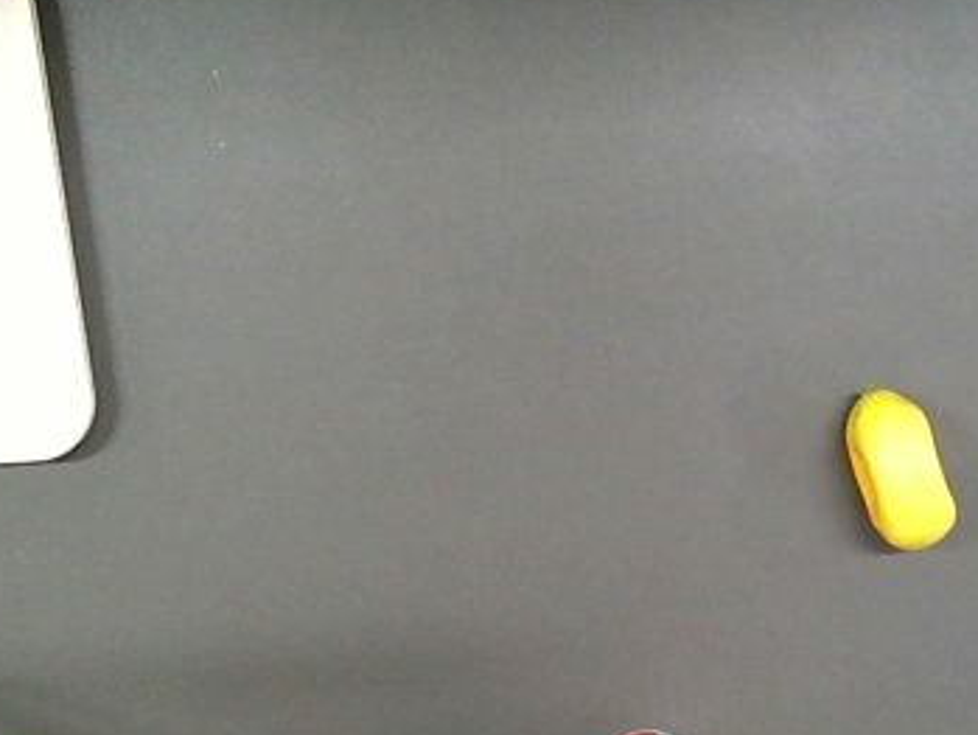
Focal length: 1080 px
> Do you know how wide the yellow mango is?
4.1 cm
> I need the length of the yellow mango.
8.6 cm
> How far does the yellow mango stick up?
4.9 cm
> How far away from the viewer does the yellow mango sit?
54.9 cm
